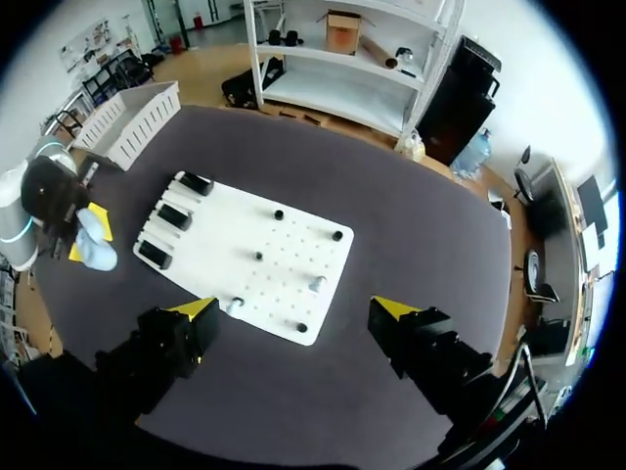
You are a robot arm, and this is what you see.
Judging by eye, the spot at pixel (358, 191) is 30.0 cm from the camera.
Judging by eye, the spot at pixel (185, 138) is 34.4 cm from the camera.
Judging by eye, the spot at pixel (351, 216) is 28.4 cm from the camera.
Judging by eye, the spot at pixel (467, 321) is 22.4 cm from the camera.
Judging by eye, the spot at pixel (297, 270) is 24.8 cm from the camera.
Judging by eye, the spot at pixel (290, 72) is 145.9 cm from the camera.
The estimated depth of the spot at pixel (345, 258) from the camera is 25.5 cm.
A string stretched from the spot at pixel (185, 138) to the spot at pixel (297, 270) would measure 34.2 cm.
